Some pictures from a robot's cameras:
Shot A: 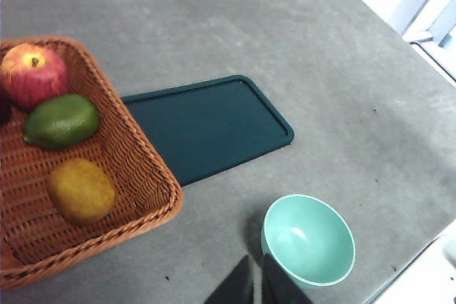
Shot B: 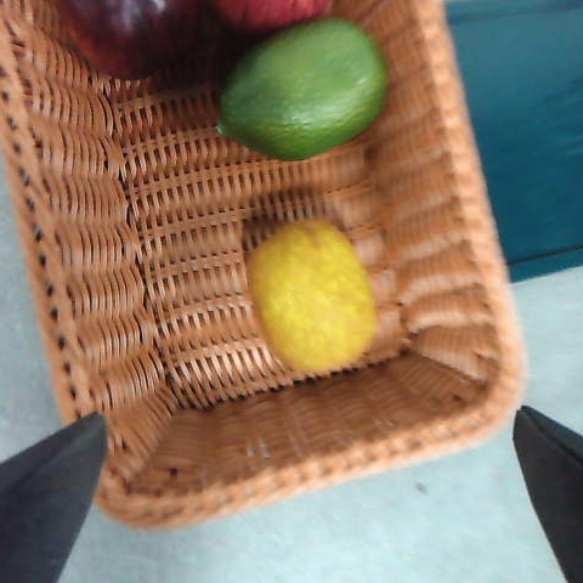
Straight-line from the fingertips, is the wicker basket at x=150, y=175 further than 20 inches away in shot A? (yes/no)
no
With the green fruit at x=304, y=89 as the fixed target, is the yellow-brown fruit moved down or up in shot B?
up
